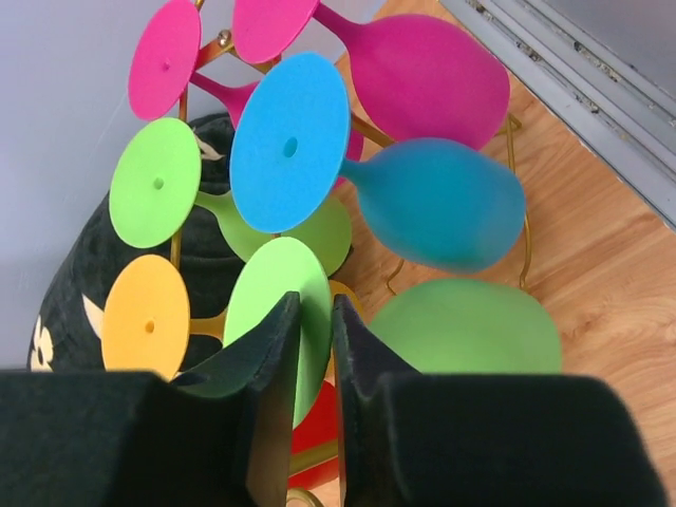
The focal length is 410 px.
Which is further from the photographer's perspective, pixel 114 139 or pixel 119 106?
pixel 114 139

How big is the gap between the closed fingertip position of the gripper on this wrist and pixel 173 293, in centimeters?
9.0

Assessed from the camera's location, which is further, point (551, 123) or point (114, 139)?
point (114, 139)

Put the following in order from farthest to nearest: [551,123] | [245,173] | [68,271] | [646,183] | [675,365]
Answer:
[68,271]
[551,123]
[646,183]
[675,365]
[245,173]

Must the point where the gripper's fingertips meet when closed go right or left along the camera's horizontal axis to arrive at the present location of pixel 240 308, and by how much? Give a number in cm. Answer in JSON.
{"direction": "left", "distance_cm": 3.4}

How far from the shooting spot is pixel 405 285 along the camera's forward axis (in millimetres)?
511

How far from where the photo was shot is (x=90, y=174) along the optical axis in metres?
0.64

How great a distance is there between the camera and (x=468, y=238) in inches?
9.32

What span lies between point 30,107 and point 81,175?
12.8 centimetres

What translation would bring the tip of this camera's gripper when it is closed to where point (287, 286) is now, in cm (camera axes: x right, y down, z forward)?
(-1.1, -0.6, 0.7)

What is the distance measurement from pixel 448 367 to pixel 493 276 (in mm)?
252

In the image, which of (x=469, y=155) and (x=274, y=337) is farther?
(x=469, y=155)

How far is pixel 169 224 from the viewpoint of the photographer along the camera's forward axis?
213 millimetres

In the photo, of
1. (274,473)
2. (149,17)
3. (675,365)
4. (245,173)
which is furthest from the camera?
(149,17)

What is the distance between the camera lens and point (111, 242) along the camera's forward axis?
0.48 meters

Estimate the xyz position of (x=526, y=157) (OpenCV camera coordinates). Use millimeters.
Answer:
(205, -99, 437)

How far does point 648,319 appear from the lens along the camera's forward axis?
352 millimetres

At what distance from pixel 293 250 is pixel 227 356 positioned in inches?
2.89

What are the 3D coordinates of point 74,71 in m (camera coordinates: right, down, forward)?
(-0.327, -0.226, 0.510)

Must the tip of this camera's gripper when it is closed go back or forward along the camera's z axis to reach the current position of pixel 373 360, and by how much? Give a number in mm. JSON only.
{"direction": "back", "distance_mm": 64}

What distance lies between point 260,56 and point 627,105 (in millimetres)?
403

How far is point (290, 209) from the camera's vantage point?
16.1 cm

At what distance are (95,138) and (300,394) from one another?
1.988 ft

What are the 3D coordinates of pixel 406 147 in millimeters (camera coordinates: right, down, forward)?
(40, -58, 231)

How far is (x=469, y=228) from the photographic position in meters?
0.23

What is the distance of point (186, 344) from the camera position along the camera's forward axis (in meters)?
0.19

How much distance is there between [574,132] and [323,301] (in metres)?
0.40
